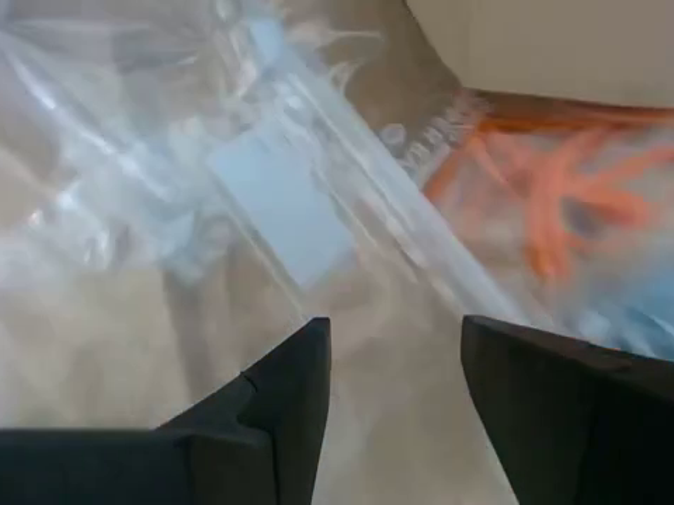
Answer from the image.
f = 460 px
Measure point (499, 212) to point (194, 328), straight line.
Options: 9.9 cm | 6.4 cm
9.9 cm
Point (638, 316) is how far from the camera?
Options: 14.1 cm | 6.5 cm
14.1 cm
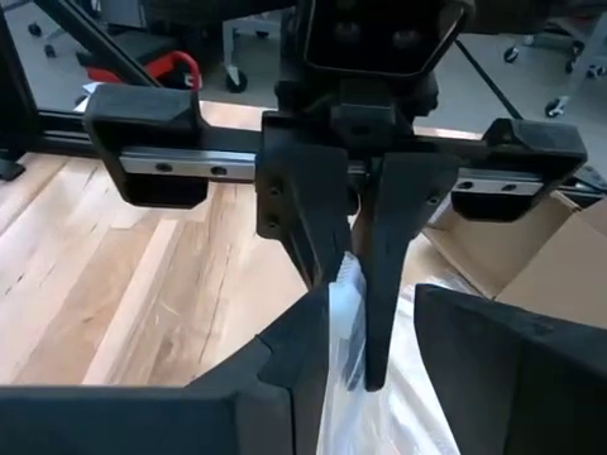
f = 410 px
Measure point (166, 345) to point (120, 96), straight line.
Options: 23.1 cm | 50.3 cm
23.1 cm
Point (593, 114) is how far from the camera?
Options: 272.0 cm | 72.4 cm | 37.4 cm | 140.3 cm
272.0 cm
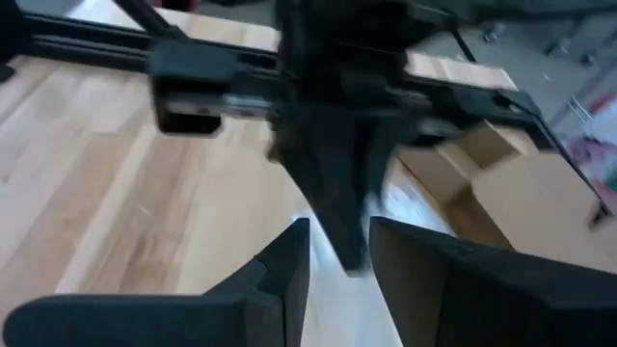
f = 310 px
Measure point (40, 207) to point (181, 196), straight line.
Options: 7.1 cm | 4.3 cm | 11.7 cm | 19.1 cm
11.7 cm
Point (332, 158) is how far from the camera?
Options: 6.9 cm | 3.3 cm | 30.4 cm | 14.5 cm
14.5 cm
